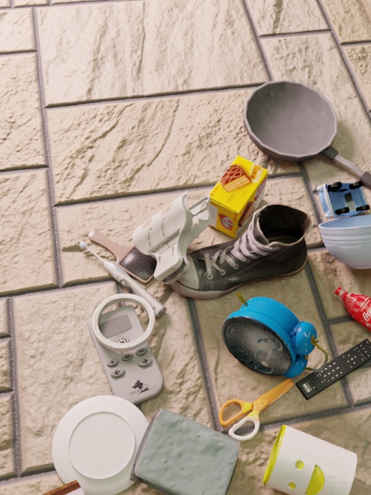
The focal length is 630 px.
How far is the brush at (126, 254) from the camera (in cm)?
102.9
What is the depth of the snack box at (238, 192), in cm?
106.3
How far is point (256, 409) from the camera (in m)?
0.911
